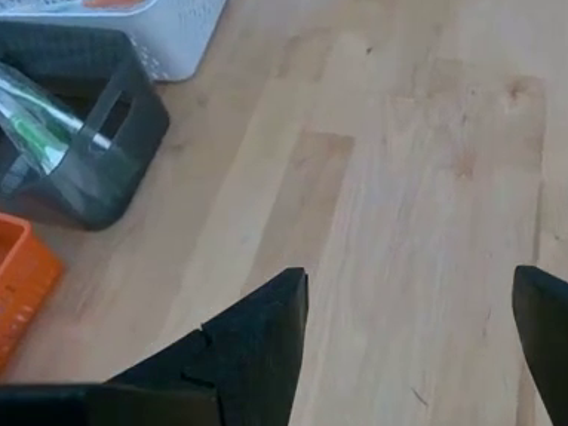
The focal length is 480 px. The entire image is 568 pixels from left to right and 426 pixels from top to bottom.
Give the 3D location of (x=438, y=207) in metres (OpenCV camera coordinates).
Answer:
(0.109, -0.004, 0.329)

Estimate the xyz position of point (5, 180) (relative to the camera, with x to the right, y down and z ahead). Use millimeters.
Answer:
(-237, -29, 456)

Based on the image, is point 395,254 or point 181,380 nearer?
point 181,380

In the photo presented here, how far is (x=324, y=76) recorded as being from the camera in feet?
1.357

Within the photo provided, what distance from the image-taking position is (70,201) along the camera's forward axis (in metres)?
0.360

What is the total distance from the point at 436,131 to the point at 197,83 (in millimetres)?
221

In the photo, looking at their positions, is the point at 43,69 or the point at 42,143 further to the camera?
the point at 43,69

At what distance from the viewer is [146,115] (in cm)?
39.8

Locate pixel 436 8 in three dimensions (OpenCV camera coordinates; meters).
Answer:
(0.138, -0.187, 0.415)

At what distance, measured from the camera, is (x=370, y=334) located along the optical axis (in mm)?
304

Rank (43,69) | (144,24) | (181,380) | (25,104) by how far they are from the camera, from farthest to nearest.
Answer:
1. (43,69)
2. (25,104)
3. (144,24)
4. (181,380)

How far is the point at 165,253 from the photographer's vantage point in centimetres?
37.5

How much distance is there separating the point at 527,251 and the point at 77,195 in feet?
1.012

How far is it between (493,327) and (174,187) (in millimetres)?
262

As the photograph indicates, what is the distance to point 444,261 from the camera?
310 millimetres

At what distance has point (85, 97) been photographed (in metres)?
0.476

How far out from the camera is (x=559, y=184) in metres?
0.309

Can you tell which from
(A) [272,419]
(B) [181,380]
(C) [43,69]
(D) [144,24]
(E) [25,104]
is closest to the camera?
(B) [181,380]

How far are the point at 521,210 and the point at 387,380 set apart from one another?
5.72 inches

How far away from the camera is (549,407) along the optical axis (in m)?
0.084

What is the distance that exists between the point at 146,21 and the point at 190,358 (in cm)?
36.9

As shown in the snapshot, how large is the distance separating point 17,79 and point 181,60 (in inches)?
5.10

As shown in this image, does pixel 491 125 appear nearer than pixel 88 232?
Yes
